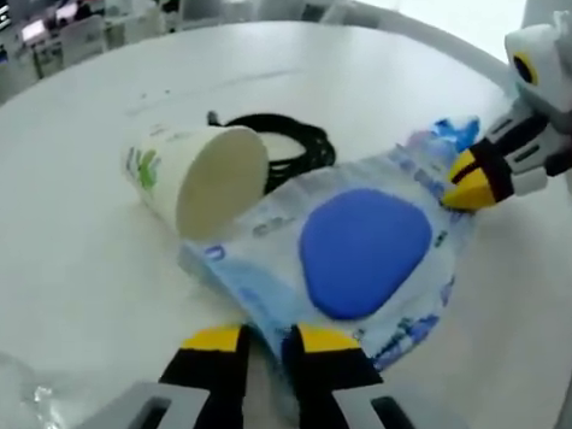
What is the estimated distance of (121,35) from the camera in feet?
5.858

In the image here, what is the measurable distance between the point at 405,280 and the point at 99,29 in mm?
3031

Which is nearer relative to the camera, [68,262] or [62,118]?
[68,262]

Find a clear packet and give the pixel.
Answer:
(258,229)

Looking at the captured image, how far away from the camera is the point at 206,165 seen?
0.115 m

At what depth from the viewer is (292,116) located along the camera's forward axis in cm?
27.0

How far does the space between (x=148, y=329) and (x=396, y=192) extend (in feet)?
0.643

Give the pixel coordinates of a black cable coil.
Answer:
(295, 134)

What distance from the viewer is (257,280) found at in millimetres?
129

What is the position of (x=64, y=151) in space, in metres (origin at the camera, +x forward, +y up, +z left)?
(0.204, 0.074, 0.252)

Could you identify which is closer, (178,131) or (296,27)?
(178,131)

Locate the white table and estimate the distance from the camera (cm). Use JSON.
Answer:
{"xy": [64, 211], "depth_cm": 15.3}

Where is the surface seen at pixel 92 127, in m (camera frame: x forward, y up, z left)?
(0.237, 0.110, 0.238)

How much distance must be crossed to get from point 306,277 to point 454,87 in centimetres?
74.0

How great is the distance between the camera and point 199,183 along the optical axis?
4.57 inches

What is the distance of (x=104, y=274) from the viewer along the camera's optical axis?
0.129 m

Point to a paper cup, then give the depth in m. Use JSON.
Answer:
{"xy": [198, 175], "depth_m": 0.113}

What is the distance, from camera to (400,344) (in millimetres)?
117

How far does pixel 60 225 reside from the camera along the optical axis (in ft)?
0.474

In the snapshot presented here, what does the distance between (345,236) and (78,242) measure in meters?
0.185

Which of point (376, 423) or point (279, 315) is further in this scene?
point (279, 315)
